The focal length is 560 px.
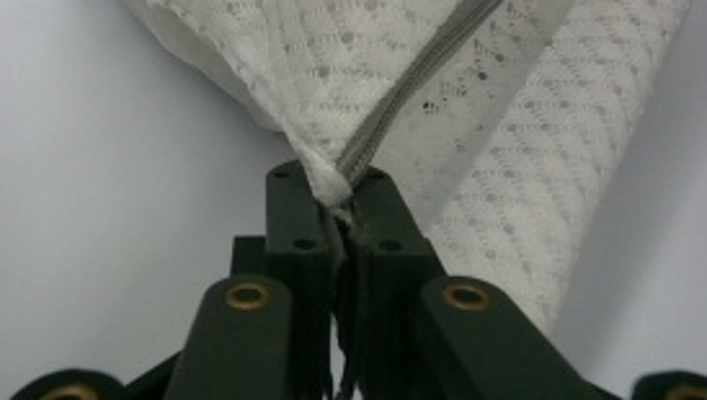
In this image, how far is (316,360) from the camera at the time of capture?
0.264ft

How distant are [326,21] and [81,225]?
123 mm

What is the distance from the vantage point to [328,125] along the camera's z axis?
0.333ft

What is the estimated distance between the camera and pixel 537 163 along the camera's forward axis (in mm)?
155

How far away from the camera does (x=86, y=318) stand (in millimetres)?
171

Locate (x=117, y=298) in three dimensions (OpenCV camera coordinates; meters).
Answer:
(-0.077, 0.032, 0.175)

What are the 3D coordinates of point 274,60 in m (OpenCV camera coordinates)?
(-0.017, -0.030, 0.120)

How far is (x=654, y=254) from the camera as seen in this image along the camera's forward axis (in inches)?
7.64

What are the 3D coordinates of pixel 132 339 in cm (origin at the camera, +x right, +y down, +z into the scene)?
(-6.8, 4.3, 16.8)

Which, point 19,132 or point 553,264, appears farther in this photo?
point 19,132

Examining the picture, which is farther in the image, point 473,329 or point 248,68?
point 248,68

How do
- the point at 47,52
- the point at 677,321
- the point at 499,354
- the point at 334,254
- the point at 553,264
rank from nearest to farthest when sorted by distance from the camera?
the point at 499,354 → the point at 334,254 → the point at 553,264 → the point at 677,321 → the point at 47,52

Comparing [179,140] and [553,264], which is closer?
[553,264]

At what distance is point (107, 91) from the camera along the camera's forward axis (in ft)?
0.744

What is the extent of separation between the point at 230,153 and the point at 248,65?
8.3 cm

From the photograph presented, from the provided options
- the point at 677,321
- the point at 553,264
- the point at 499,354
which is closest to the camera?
the point at 499,354

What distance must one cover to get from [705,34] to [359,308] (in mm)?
248

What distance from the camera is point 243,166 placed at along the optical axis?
208 mm

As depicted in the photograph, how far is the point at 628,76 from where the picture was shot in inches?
6.74

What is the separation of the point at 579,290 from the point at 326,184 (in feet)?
0.388

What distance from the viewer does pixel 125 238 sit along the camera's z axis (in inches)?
7.38

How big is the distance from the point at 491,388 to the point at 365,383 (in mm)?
29

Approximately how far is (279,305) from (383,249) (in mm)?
20
